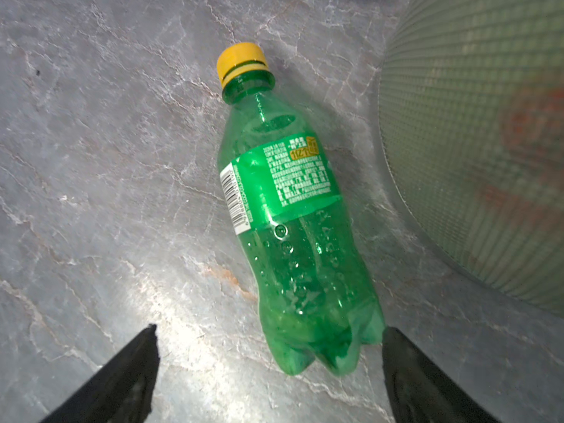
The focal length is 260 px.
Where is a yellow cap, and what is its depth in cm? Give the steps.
Position in the image: (242, 57)
Opposite edges: (217, 70), (263, 52)
Span in the image = sqrt((263 - 217)^2 + (70 - 52)^2) = 49 px
True span ≈ 2.8 cm
Depth = focal length * true span / span in the image = 260 * 2.8 / 49 = 14.9 cm
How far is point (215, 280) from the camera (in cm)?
17.3
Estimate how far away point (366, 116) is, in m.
0.180
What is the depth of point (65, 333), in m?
0.177
